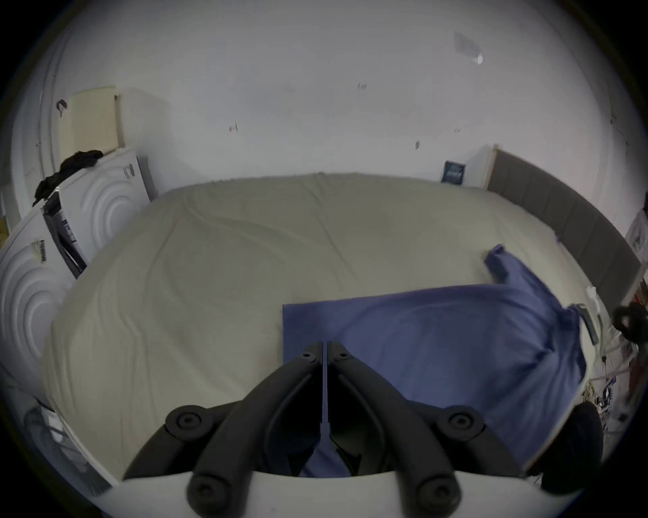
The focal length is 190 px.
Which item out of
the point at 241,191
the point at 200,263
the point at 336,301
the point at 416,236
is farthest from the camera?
the point at 241,191

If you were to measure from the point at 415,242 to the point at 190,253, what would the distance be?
52.9cm

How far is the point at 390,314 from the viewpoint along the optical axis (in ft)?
0.88

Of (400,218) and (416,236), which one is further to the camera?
(400,218)

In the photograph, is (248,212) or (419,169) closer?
(248,212)

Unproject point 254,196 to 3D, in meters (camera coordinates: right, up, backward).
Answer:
(-0.247, 0.228, -0.633)

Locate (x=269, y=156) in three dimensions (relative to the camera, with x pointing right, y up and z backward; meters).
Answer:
(-0.290, 0.543, -0.893)

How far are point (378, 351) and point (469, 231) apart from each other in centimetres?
50.6

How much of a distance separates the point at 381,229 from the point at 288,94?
828 millimetres

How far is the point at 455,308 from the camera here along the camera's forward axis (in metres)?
0.27

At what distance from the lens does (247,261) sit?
35.9 cm

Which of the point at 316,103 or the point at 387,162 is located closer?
the point at 316,103

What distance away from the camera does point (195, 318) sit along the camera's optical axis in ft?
0.83

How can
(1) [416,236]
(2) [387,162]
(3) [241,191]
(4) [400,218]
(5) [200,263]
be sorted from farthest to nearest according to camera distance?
(2) [387,162] → (3) [241,191] → (4) [400,218] → (1) [416,236] → (5) [200,263]

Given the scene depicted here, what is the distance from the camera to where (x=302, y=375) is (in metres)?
0.07

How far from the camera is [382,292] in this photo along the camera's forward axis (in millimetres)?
306

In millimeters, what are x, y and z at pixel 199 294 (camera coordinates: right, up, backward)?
(-220, -62, -290)

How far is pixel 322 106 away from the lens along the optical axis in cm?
74.9

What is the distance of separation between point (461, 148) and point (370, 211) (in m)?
0.98

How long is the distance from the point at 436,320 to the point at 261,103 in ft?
3.58

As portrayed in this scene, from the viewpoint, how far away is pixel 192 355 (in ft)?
0.69

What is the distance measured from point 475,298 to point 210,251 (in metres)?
0.55

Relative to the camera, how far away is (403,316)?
0.869 ft
